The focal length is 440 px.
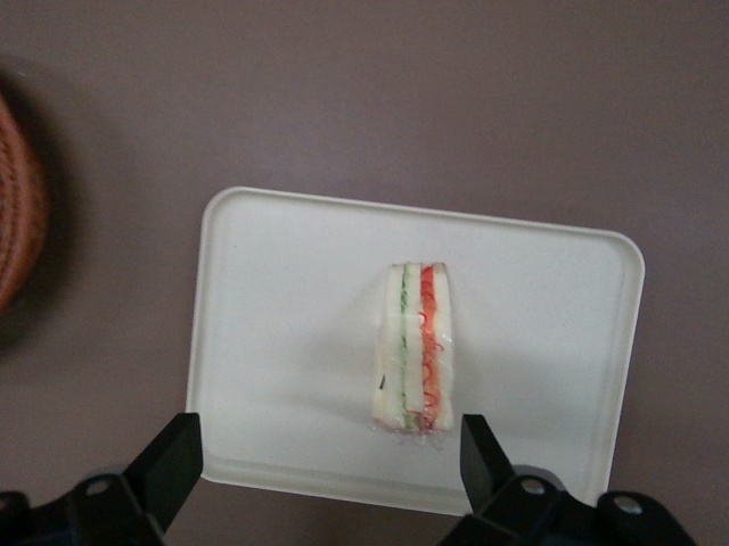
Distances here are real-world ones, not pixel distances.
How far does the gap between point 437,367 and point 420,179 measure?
15.9 cm

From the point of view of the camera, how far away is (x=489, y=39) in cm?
36.7

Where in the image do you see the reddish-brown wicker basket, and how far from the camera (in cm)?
(15, 216), 34.0 cm

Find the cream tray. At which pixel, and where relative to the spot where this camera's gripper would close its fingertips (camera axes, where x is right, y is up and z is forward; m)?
[285,341], offset (-0.060, -0.003, 0.227)

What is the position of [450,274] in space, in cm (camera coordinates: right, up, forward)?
(7.1, 0.4, 38.0)

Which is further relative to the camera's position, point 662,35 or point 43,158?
point 43,158

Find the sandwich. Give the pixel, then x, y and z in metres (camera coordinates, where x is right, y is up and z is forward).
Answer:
(415, 348), at (0.038, -0.056, 0.354)

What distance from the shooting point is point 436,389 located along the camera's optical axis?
13.88 inches

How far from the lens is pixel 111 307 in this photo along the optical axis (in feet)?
1.30

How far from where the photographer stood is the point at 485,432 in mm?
132

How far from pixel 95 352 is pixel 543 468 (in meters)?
0.42

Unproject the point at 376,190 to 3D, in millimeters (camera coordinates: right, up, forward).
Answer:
(8, 76, 380)

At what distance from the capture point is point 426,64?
1.217ft

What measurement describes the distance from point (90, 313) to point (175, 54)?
0.794 feet

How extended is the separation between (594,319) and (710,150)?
16.8cm

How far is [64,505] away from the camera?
0.10 metres

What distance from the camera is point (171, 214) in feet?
1.27

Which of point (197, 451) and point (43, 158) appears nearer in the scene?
point (197, 451)

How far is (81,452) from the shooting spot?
408 millimetres

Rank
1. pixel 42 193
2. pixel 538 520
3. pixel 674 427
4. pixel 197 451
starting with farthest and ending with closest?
pixel 674 427 > pixel 42 193 > pixel 197 451 > pixel 538 520
